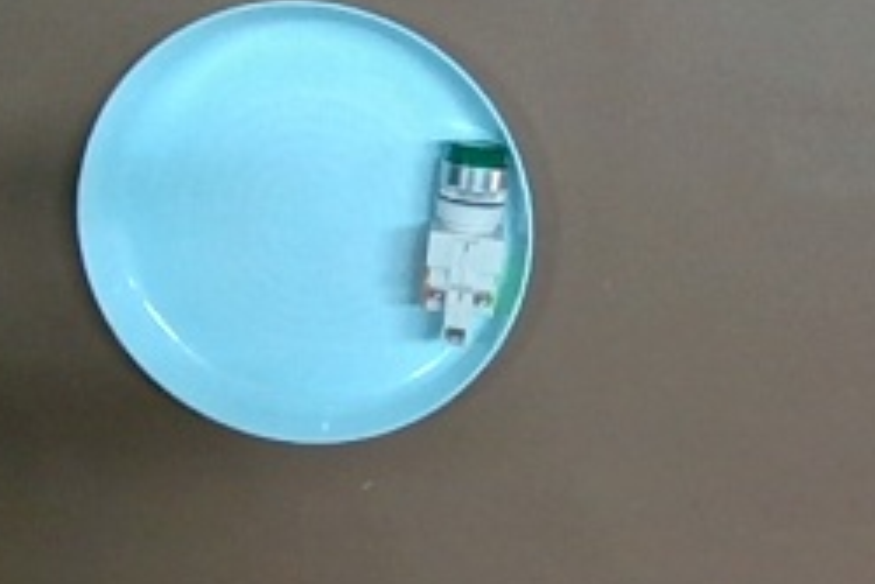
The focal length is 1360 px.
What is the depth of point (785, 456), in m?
0.608
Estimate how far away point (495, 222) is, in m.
0.541
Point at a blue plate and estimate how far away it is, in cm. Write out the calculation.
Pixel: (264, 159)
Edge pixels: (78, 222), (530, 222)
Apparent size = 530 - 78 = 452 px
Actual size ≈ 18.5 cm
Depth = focal length · actual size / apparent size = 1360 · 18.5 / 452 = 55.7 cm
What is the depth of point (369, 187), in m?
0.563
